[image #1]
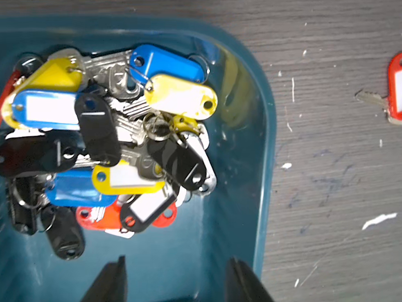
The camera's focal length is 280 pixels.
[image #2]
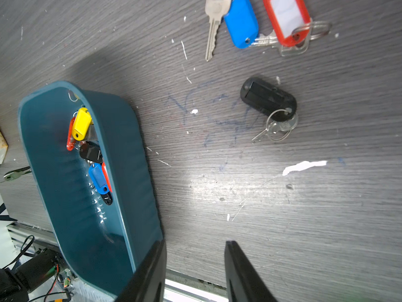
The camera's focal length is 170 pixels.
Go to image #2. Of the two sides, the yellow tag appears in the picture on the left.
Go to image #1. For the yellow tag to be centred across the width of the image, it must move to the right.
